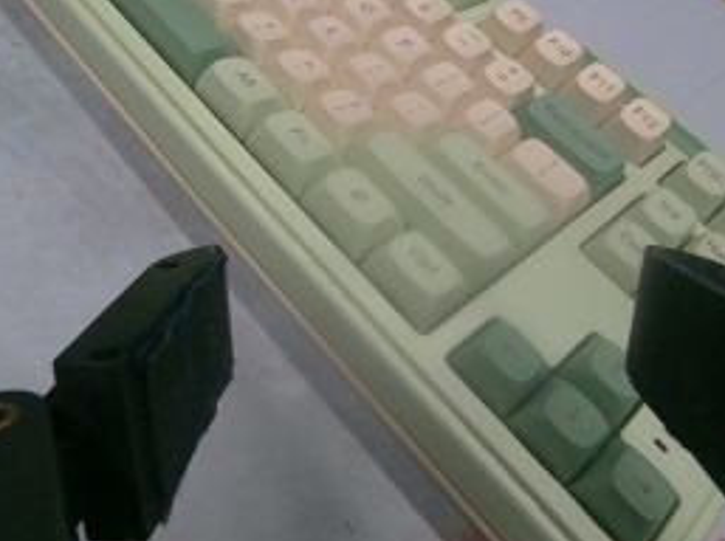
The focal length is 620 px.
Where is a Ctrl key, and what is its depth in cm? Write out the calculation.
Location: (410, 271)
Edges: (384, 245), (450, 311)
Size in the image = √((450 - 384)² + (311 - 245)²) = 93 px
Actual size ≈ 2.2 cm
Distance from the camera = focal length × actual size / size in the image = 620 × 2.2 / 93 = 14.7 cm
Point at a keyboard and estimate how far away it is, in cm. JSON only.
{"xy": [438, 173], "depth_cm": 16.5}
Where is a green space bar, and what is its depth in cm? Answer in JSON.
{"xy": [173, 23], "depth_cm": 17.2}
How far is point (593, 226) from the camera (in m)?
0.177
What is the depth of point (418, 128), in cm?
17.3
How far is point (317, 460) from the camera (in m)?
0.141
